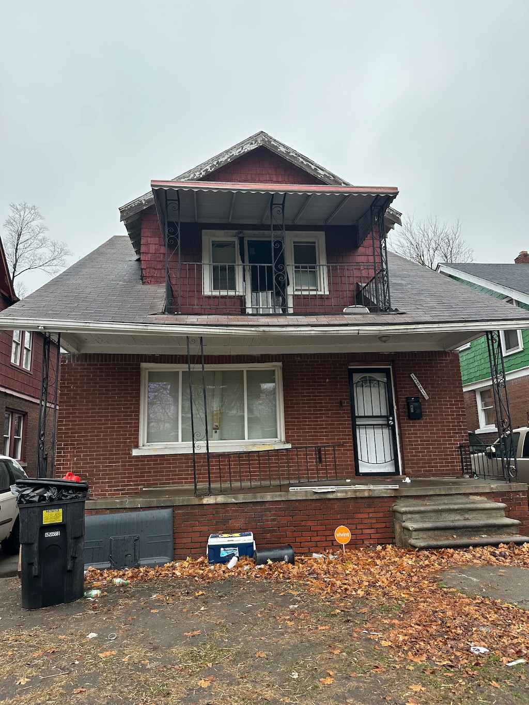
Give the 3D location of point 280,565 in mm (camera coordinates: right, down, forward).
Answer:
(204, 2667, 6082)

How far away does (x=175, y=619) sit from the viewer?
4441 millimetres

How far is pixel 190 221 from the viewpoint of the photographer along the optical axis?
9.48 m

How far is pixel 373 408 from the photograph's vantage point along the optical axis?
30.1 ft

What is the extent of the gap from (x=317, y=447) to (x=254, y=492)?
139cm

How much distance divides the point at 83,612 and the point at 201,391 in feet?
15.1

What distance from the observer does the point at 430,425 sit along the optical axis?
9047 millimetres

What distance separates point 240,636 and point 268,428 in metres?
4.95

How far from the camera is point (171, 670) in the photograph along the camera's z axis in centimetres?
344

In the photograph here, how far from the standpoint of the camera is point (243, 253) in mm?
9703

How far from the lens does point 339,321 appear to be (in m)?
8.06

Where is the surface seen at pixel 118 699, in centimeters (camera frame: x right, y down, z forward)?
(-93, 220, 309)

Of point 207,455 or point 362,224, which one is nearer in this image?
point 207,455

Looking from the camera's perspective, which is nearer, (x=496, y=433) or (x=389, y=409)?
(x=389, y=409)

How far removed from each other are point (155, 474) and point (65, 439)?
1616 millimetres

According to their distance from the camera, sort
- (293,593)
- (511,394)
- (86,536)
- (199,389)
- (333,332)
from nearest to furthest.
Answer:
(293,593), (86,536), (333,332), (199,389), (511,394)

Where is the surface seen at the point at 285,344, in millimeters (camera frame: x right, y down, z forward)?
(372, -138, 8641)

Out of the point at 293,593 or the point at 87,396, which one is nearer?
the point at 293,593

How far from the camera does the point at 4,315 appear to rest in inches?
261

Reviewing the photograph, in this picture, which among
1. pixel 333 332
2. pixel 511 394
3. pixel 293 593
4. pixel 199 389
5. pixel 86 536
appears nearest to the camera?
pixel 293 593

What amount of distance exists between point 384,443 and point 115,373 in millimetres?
5071

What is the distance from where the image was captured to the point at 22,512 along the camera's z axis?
5062 millimetres

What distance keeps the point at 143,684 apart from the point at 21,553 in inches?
97.3
